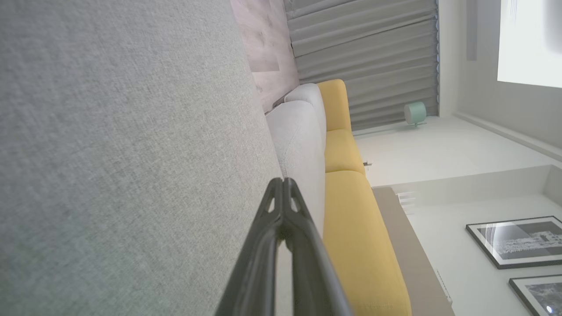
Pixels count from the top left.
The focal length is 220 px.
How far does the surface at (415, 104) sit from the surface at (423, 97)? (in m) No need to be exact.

0.6 meters

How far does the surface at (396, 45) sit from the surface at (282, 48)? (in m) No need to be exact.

1.7 meters

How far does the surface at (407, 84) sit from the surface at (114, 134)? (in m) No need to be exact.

3.8 meters

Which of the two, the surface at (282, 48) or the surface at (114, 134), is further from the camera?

the surface at (282, 48)

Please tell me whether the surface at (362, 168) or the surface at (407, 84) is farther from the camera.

the surface at (407, 84)

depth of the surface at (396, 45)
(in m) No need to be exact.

3.0 meters

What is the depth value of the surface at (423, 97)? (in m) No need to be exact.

3.2 meters

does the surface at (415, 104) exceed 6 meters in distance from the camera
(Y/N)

N

